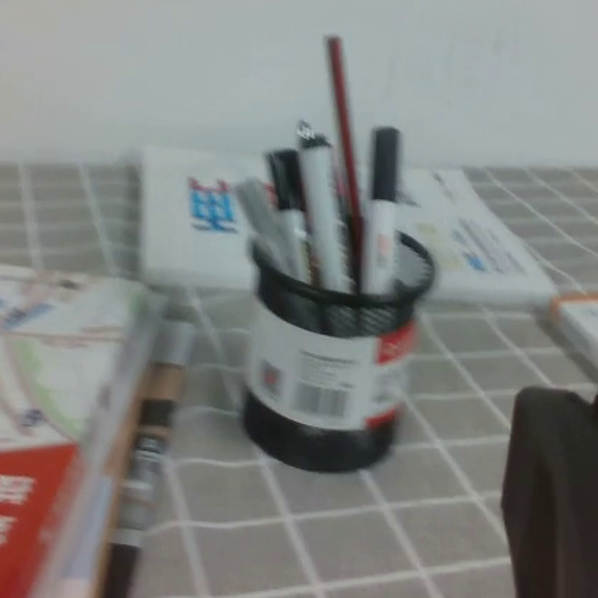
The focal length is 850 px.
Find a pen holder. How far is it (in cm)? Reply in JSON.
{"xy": [328, 351], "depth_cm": 39.3}
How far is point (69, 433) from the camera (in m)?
0.38
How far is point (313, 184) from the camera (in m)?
0.42
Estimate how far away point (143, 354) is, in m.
0.47
